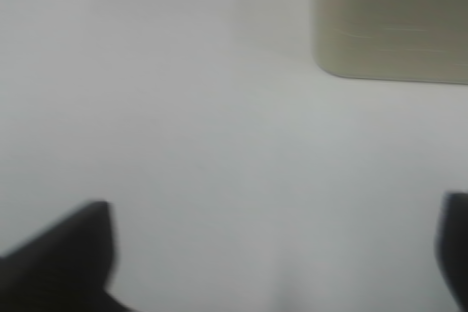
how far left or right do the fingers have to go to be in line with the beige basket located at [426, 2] Should be 5 inches right.
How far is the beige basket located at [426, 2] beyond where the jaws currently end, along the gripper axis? 9 inches or so.
